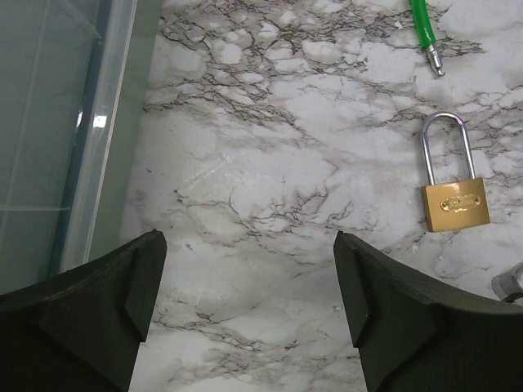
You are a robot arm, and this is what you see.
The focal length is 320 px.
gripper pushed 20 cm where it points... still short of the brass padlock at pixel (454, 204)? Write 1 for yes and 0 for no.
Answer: 0
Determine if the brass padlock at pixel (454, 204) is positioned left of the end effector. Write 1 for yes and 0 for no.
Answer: 0
